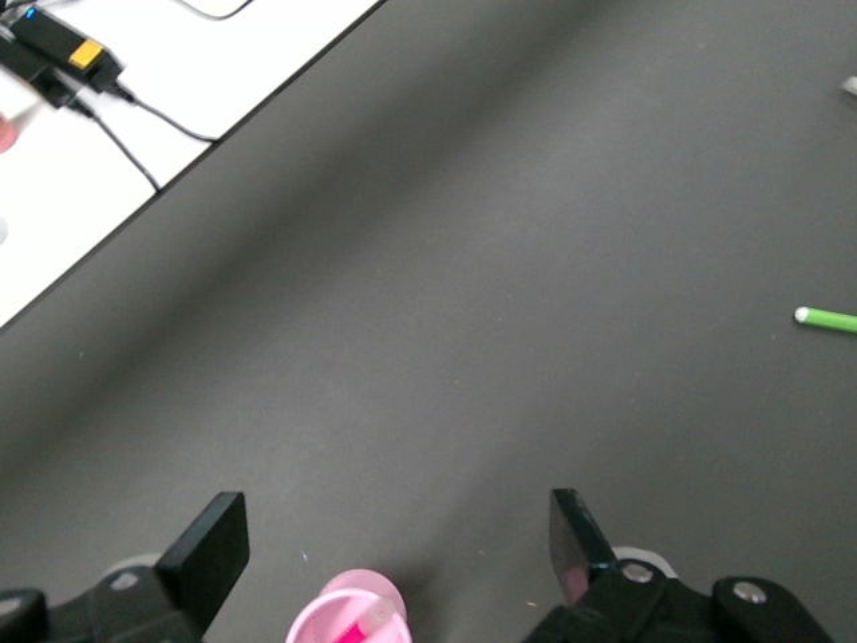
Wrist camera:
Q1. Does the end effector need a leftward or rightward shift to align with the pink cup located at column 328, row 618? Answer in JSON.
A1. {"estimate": "left"}

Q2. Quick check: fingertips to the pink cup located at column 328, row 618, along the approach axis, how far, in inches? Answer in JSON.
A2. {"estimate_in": 9}

